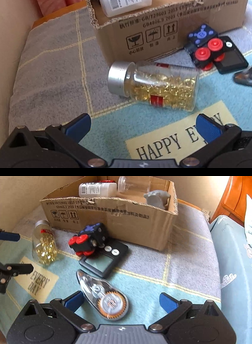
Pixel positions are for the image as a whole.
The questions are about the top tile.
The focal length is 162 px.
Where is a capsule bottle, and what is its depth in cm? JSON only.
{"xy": [158, 86], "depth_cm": 15.5}
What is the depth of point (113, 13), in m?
0.26
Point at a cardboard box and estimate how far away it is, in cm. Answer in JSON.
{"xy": [188, 26], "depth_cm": 20.5}
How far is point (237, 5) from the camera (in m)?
0.21
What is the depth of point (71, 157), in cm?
6.3
